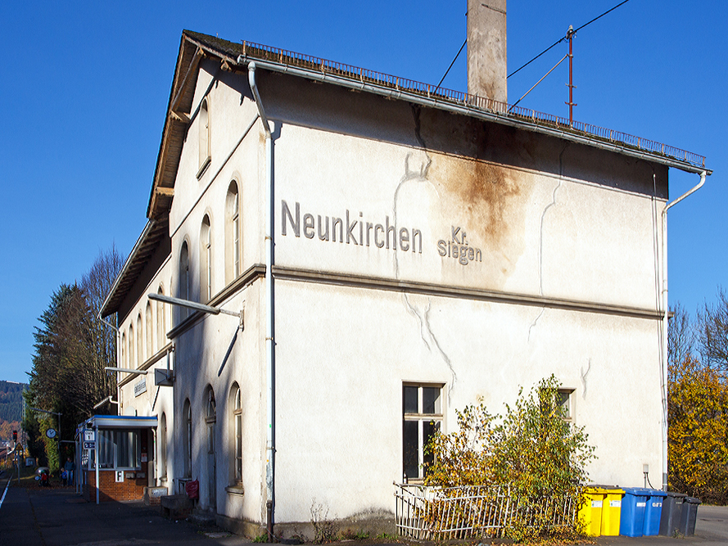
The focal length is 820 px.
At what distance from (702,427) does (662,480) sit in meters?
6.39

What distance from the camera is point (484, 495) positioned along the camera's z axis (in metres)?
14.0

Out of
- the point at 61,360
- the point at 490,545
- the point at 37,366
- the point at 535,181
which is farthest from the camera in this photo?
the point at 37,366

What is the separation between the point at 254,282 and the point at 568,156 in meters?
8.07

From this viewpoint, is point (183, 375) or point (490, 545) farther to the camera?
point (183, 375)

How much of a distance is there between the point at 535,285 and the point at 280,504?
285 inches

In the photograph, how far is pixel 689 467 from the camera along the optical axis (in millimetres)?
24125

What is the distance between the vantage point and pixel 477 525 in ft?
45.4

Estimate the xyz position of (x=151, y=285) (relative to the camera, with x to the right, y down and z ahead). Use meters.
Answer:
(-7.67, 0.44, 29.40)

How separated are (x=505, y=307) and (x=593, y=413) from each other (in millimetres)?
3296

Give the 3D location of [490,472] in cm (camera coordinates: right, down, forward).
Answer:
(219, 347, 1446)

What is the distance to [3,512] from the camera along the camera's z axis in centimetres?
2297

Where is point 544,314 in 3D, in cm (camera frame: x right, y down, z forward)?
(376, 87, 1738)

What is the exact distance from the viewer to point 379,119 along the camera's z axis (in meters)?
15.5

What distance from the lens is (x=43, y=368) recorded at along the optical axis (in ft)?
198

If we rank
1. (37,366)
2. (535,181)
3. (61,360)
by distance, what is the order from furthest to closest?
(37,366) → (61,360) → (535,181)

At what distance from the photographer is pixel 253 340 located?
14.3 meters

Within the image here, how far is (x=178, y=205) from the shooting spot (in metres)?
21.5

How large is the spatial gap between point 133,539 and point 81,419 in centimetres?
4038

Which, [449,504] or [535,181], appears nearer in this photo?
[449,504]

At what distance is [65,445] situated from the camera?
56.2 metres

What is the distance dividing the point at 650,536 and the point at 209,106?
12700 mm

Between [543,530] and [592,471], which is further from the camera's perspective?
[592,471]
